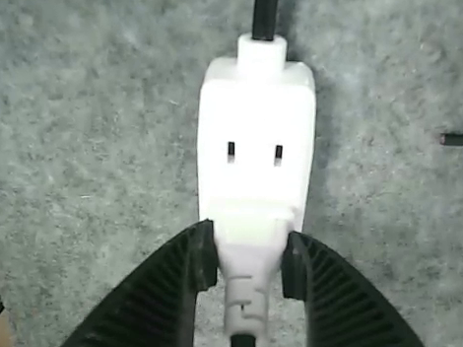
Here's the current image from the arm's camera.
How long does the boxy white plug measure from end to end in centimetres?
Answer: 7.6 centimeters.
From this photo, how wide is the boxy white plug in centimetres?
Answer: 3.1 centimeters.
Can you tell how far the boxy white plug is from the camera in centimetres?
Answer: 12.3 centimeters.
